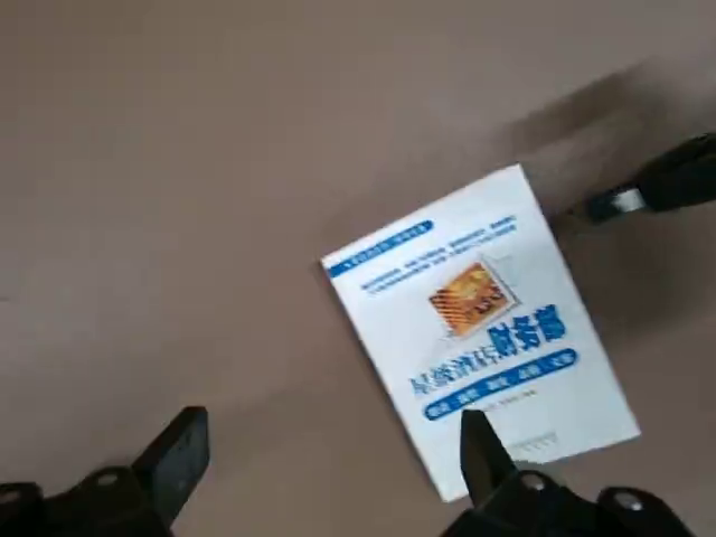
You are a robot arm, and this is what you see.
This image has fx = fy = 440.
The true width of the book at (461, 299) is 177 mm.
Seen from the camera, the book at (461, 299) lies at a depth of 343 mm.
